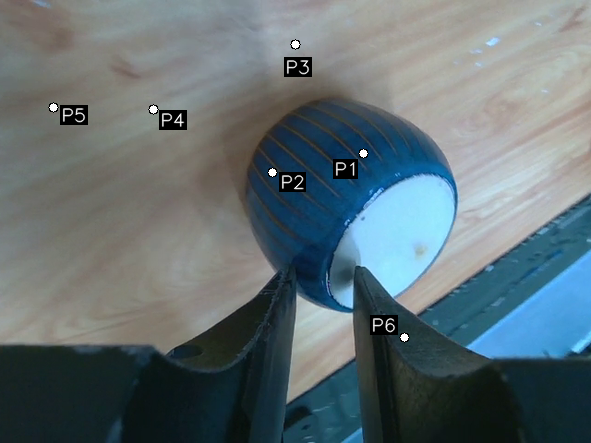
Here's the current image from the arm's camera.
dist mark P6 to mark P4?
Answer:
about 11.7cm
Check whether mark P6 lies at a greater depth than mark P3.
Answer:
no
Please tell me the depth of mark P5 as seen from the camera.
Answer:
about 13.2cm
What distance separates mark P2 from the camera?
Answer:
about 15.1cm
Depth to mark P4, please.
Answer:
about 14.6cm
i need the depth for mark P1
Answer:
about 13.4cm
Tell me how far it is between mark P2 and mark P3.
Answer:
about 5.3cm
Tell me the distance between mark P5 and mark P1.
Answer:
about 10.0cm
